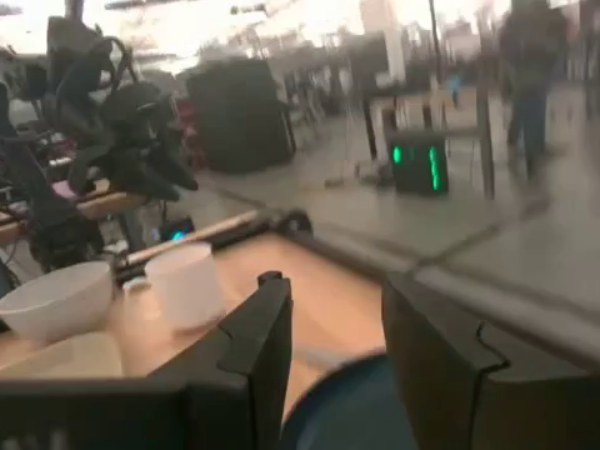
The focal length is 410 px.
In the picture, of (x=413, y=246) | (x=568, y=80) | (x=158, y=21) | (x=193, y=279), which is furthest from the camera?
(x=158, y=21)

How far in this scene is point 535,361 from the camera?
0.060m

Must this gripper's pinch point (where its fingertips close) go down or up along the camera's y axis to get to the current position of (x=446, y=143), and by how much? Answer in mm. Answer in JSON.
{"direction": "up", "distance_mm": 718}

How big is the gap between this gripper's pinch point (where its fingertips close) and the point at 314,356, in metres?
0.329

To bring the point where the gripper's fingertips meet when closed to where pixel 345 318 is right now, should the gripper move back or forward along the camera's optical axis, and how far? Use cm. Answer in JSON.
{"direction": "forward", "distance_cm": 36.3}

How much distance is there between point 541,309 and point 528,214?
117.1 centimetres

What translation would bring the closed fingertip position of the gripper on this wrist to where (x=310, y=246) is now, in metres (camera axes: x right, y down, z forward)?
(0.007, 0.019, 0.597)

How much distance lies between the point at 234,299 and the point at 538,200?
114.71 inches

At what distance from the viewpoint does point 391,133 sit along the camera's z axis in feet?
12.385

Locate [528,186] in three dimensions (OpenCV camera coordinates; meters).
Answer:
(1.790, -0.300, 3.131)

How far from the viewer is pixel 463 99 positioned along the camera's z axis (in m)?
3.601

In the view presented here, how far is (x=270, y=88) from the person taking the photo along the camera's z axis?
4897mm

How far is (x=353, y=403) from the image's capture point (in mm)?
320

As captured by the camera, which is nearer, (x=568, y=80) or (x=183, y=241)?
(x=183, y=241)

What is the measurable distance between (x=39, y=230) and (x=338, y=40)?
4.084 meters

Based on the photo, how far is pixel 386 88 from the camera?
4001 mm

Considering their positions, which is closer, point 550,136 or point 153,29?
point 550,136

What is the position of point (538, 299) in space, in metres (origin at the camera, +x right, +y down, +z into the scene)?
(1.067, 0.333, 1.786)

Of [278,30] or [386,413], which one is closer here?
[386,413]

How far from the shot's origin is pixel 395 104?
4003 mm

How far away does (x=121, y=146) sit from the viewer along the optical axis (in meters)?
0.487

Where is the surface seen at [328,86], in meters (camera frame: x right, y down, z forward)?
(0.309, -1.515, 4.418)

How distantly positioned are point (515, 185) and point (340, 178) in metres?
1.826

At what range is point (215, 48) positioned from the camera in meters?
4.664

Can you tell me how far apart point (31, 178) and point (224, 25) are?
14.777 feet

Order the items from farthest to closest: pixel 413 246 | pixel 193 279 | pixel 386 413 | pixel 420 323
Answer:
1. pixel 413 246
2. pixel 193 279
3. pixel 386 413
4. pixel 420 323

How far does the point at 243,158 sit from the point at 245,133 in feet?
1.065
